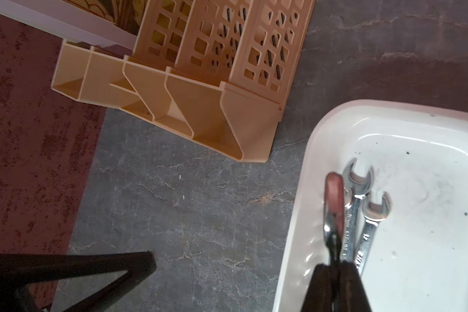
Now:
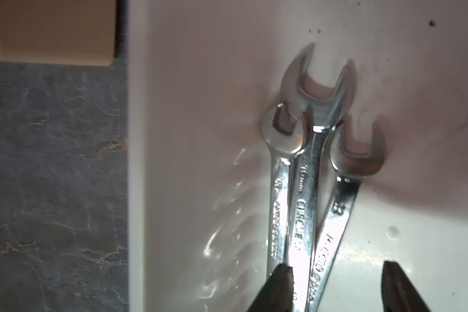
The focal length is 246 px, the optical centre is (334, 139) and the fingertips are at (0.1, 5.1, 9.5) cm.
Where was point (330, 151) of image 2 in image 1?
[362, 208]
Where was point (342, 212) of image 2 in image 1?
[367, 240]
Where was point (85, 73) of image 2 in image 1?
[251, 164]
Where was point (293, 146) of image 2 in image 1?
[345, 204]
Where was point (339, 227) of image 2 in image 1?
[366, 248]
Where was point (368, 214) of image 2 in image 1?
[381, 243]
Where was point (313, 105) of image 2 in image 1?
[355, 185]
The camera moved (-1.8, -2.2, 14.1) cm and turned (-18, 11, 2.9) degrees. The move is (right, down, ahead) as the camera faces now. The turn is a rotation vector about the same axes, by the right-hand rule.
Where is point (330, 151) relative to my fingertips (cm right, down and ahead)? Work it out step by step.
Same point in image 1: (362, 208)
Lens distortion: small, but non-square pixels can throw off triangulation
Depth by eye ≈ 12.0 cm
Right of the camera = (x - centre x) * depth / focal length = (330 - 334) * 12.0 / 246 = -0.2 cm
Down from the camera = (y - centre y) * depth / focal length = (151 - 139) * 12.0 / 246 = 0.6 cm
From the fingertips = (right, down, depth) - fingertips = (-0.2, 0.6, 12.0) - (0.1, 5.1, 9.5) = (-0.3, -4.5, 2.5) cm
Is that point where the fingertips would close? no
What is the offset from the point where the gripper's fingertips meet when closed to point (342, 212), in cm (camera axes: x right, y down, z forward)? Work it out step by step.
Same point in image 1: (367, 240)
Lens distortion: small, but non-square pixels can throw off triangulation
Depth by eye ≈ 12.8 cm
Right of the camera ≈ 0.4 cm
Down from the camera ≈ 3.6 cm
From the fingertips = (right, down, depth) - fingertips = (0.4, 3.6, 12.8) - (0.1, 5.1, 9.5) = (0.3, -1.5, 3.3) cm
Is that point where the fingertips would close? no
